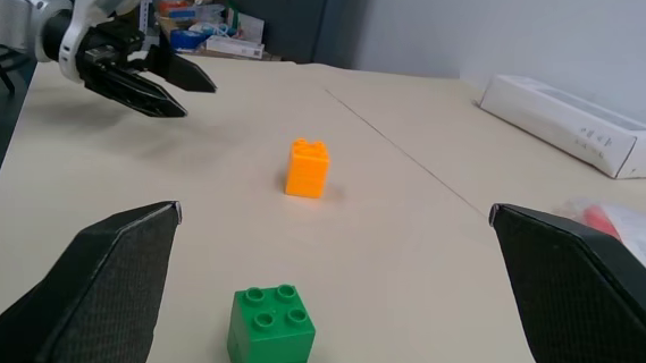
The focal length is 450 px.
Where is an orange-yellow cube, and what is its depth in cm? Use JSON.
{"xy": [307, 167], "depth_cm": 36.6}
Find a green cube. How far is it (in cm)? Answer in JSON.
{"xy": [271, 336], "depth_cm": 19.2}
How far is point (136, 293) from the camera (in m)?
0.08
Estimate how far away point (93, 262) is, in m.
0.07
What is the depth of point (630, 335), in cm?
6.0
